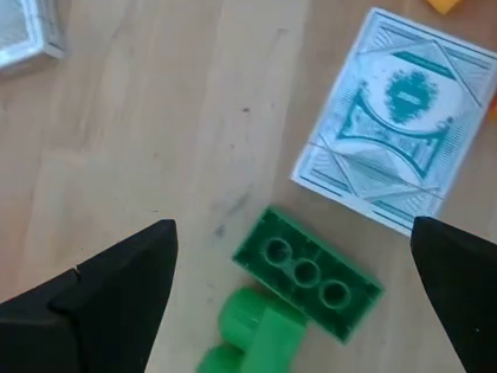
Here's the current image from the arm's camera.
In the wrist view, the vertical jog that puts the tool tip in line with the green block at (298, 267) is 50mm down.
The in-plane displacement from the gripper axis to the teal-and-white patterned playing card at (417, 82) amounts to 63mm to the right and 31mm up.
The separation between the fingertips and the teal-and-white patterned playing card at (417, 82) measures 106mm.
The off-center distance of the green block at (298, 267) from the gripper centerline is 9mm to the right.
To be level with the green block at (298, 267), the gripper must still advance 54mm.
